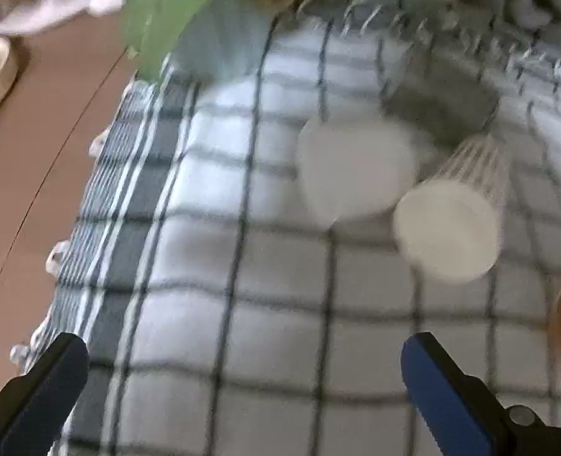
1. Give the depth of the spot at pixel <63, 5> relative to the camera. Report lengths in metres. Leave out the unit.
0.403
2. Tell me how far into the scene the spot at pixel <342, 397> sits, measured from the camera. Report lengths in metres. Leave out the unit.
0.209
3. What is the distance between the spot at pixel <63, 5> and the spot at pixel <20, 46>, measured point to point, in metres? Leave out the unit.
0.083
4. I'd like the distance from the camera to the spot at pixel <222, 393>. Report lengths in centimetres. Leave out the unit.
20.6
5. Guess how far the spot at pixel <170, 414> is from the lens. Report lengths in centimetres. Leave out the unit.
19.8
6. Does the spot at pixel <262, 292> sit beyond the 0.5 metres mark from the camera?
nope
